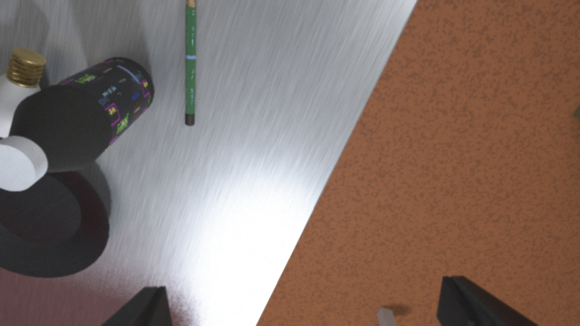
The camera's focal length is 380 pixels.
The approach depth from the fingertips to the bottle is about 168 mm.
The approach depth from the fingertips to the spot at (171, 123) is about 310 mm.
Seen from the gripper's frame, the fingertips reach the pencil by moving 90 mm to the left, 22 mm up and 297 mm forward.
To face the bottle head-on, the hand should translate 142 mm to the left and 2 mm up.
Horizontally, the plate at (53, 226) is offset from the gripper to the left.
